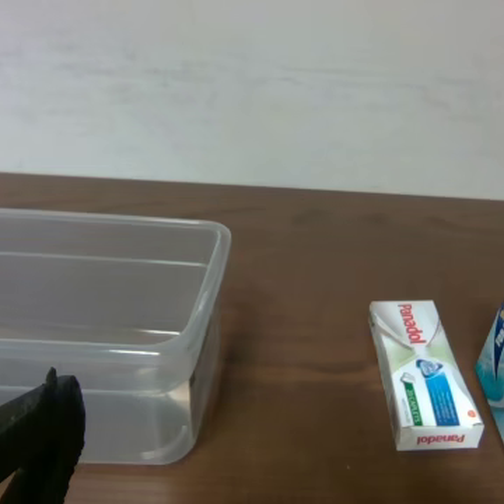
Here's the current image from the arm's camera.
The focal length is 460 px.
A puck slides from the white Panadol box at x=437, y=420 horizontally toward the left border of the image. Will it go over the image's central vertical line? yes
If the image were mistakenly rotated 180 degrees, which side of centre would the white Panadol box at x=437, y=420 land on, right or left? left
Does the container at x=10, y=293 appear somewhere other than right of the photo's centre? yes
